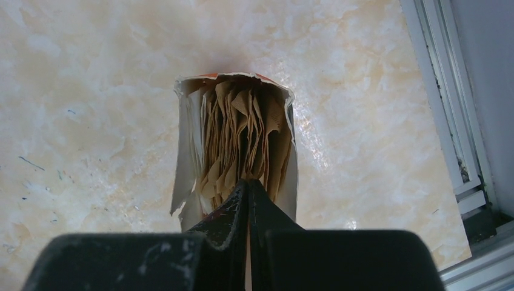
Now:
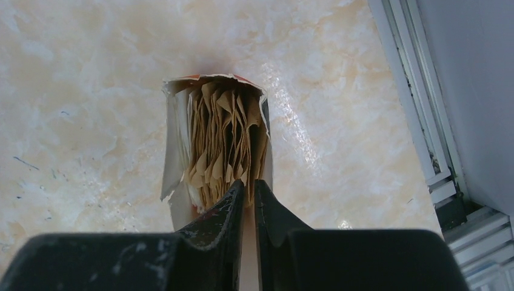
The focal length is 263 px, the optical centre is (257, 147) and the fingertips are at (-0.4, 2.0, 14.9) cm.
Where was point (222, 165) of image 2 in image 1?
[236, 174]
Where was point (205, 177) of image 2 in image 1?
[217, 187]
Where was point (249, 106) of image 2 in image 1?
[268, 109]
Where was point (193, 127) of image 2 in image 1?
[207, 131]
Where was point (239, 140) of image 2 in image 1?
[254, 147]
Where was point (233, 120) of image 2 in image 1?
[249, 124]
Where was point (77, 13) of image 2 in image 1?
[85, 5]
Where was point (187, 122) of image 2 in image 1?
[200, 126]
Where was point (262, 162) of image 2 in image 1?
[283, 172]
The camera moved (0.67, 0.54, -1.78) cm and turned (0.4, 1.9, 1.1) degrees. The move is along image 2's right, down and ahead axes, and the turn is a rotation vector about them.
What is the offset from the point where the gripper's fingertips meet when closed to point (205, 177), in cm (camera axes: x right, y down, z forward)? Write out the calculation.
In image 1: (217, 187)
Lens distortion: small
With the camera's turn undone = (217, 187) rotated by (-0.4, -1.9, -1.1) degrees = (209, 190)
Parallax in y = 190 − 177 = 13 px
Pixels from centre = 190 − 147 = 43 px
Depth = (focal length × move down − pixels from centre × move ahead) / parallax = (263 × 0.54 − 43 × (-1.78)) / 13 = (142.02 − (-76.54)) / 13 = 218.56 / 13 = 16.8 cm
Right of the camera = (x − centre x) × depth / focal length = (205 − 257) × 16.8 / 263 = -3.3 cm
Down from the camera = (y − centre y) × depth / focal length = (177 − 147) × 16.8 / 263 = 1.9 cm
Offset = (right, down, depth) − fingertips = (-3.3, 1.9, 16.8) − (-0.4, 2.0, 14.9) = (-2.9, -0.1, 1.9) cm
Between the fingers? maybe
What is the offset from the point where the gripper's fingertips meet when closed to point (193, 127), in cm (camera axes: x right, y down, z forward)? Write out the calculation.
In image 1: (207, 131)
Lens distortion: small
With the camera's turn undone = (207, 131) rotated by (-0.4, -1.9, -1.1) degrees = (198, 134)
Parallax in y = 134 − 127 = 7 px, too small to triangulate
Depth ≈ 15.7 cm
Right of the camera = (x − centre x) × depth / focal length = (193 − 257) × 15.7 / 263 = -3.8 cm
Down from the camera = (y − centre y) × depth / focal length = (127 − 147) × 15.7 / 263 = -1.2 cm
Offset = (right, down, depth) − fingertips = (-3.8, -1.2, 15.7) − (-0.4, 2.0, 14.9) = (-3.4, -3.2, 0.8) cm
Between the fingers? no
